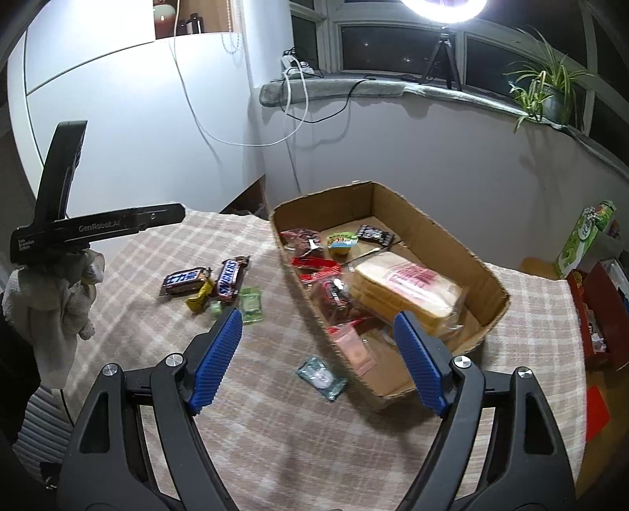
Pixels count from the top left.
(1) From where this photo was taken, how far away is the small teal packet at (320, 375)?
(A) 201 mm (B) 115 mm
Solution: A
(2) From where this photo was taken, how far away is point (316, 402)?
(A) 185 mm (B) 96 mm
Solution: A
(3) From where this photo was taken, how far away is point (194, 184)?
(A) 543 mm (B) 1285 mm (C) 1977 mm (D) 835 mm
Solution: A
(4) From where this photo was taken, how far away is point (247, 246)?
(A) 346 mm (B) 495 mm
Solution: A
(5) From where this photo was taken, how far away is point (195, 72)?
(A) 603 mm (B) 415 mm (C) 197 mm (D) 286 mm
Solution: B
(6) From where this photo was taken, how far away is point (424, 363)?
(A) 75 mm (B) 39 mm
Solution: A
